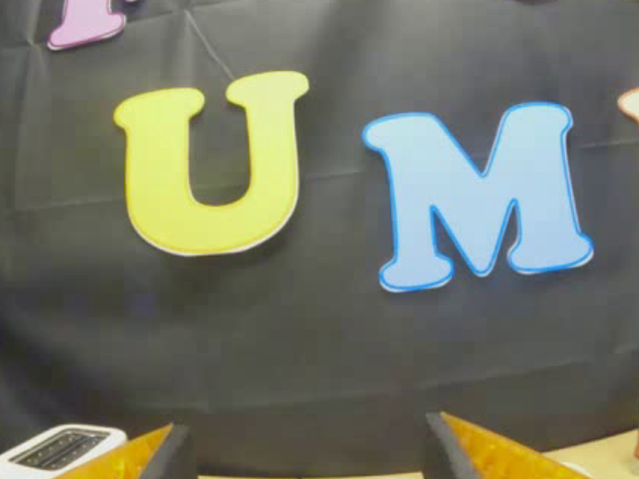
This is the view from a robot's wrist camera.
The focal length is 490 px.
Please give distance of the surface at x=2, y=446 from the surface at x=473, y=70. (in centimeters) 127.3
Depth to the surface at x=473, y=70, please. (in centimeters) 79.1
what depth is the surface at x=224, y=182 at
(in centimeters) 82.1
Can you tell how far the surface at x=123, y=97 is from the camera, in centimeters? 84.4
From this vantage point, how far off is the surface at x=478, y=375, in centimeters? 74.3
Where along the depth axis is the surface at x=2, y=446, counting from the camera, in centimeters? 77.5
